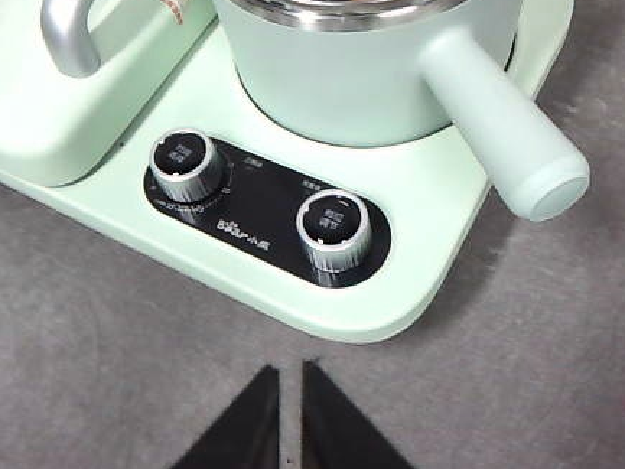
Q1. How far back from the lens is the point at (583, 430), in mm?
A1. 302

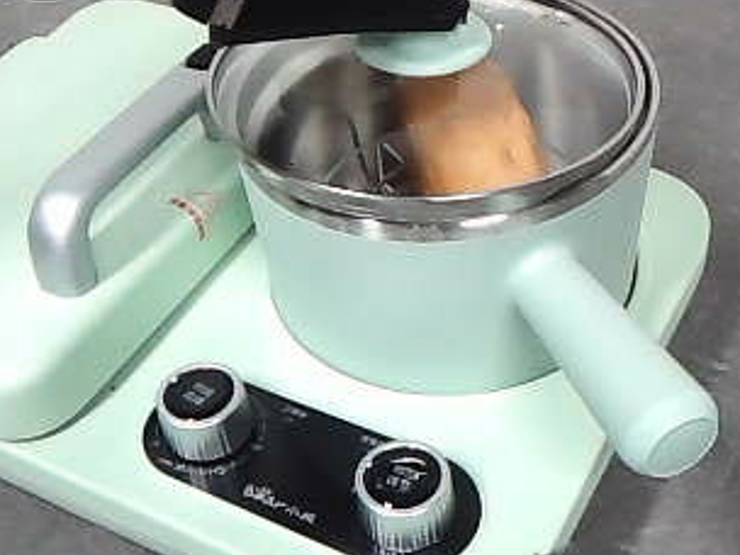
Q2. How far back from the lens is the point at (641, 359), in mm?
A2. 325

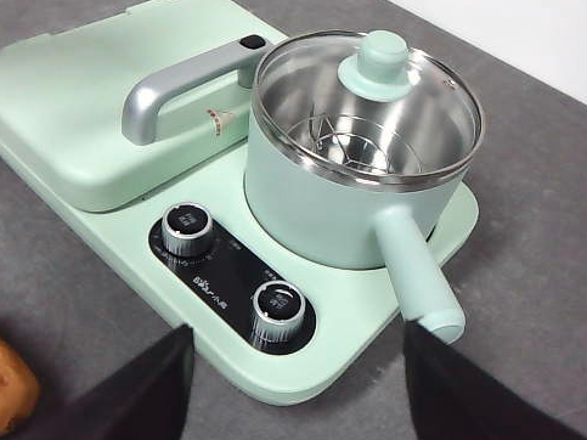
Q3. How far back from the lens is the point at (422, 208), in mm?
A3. 340

